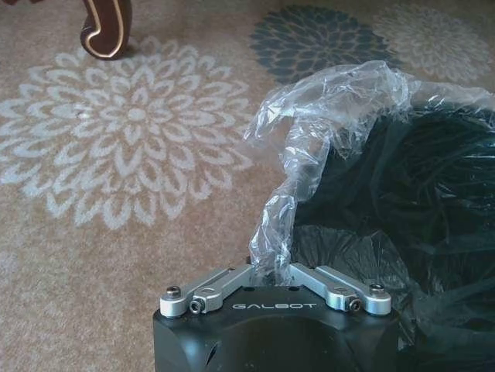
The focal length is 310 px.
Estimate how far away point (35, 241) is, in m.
0.42
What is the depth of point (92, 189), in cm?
46.6
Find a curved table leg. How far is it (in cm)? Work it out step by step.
Pixel: (105, 27)
Edges: (82, 30), (130, 30)
Span in the image = 130 - 82 = 48 px
Physical span ~ 8.8 cm
Distance = focal length * physical span / span in the image = 310 * 8.8 / 48 = 56.8 cm
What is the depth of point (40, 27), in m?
0.62
